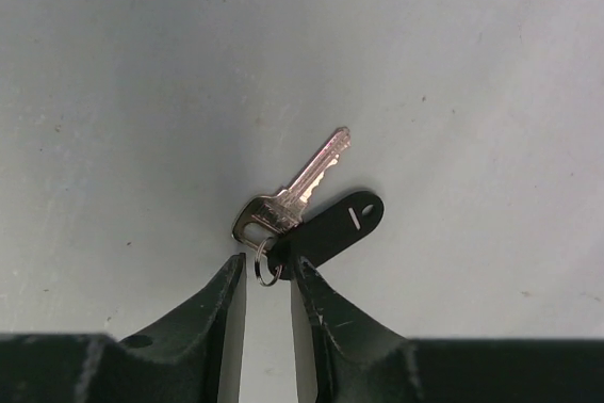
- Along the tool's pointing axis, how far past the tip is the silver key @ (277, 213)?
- 0.5 in.
